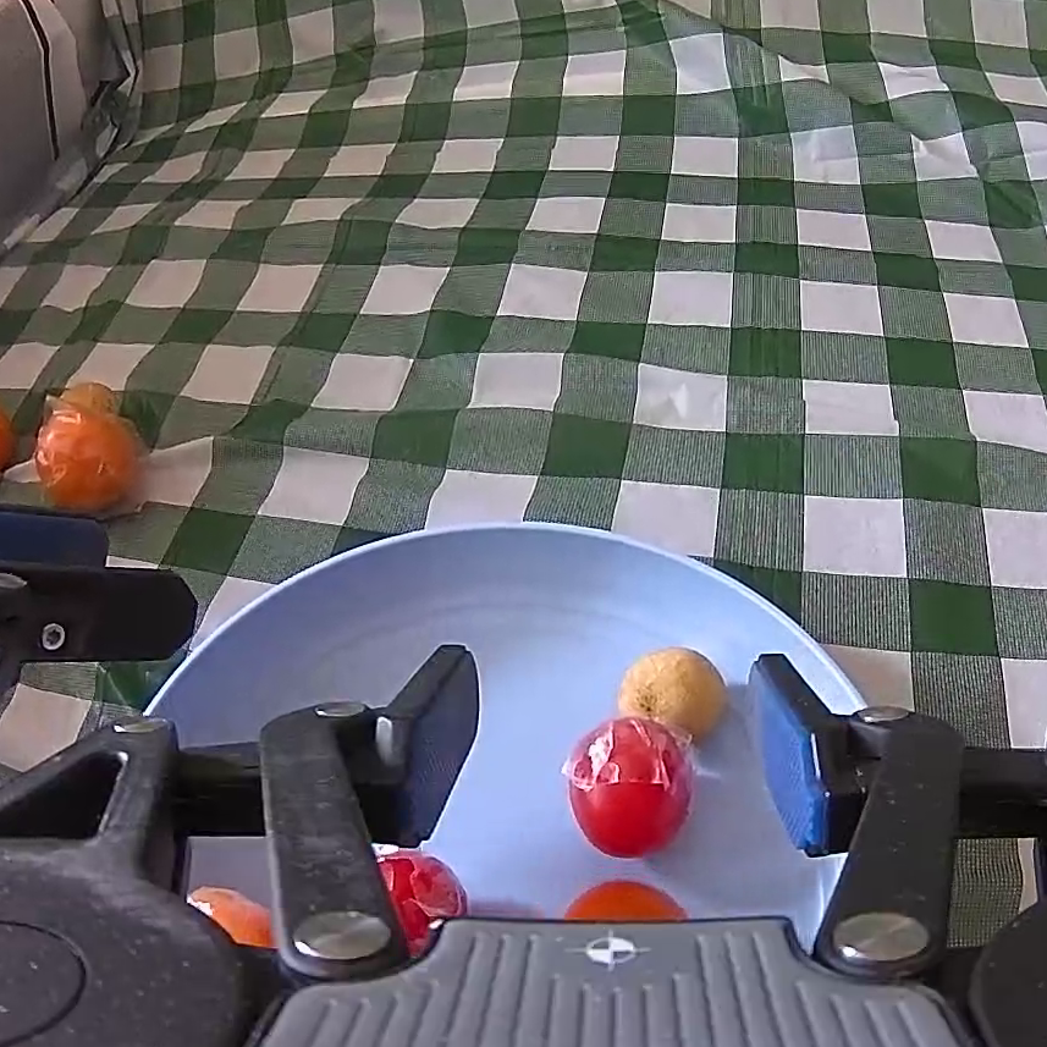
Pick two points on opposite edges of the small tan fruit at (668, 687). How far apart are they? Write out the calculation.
True size ≈ 2.7 cm
Endpoints: (626, 671), (724, 709)
Size in the image = √((724 − 626)² + (709 − 671)²) = 105 px
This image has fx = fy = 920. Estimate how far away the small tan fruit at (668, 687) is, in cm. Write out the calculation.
Distance = focal length × true size ÷ size in the image = 920 × 2.7 ÷ 105 = 23.7 cm
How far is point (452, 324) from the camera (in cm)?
36.3
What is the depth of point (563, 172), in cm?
44.0
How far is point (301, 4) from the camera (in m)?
0.50
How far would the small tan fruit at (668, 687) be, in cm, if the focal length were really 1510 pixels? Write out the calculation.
Distance = focal length × true size ÷ size in the image = 1510 × 2.7 ÷ 105 = 38.8 cm
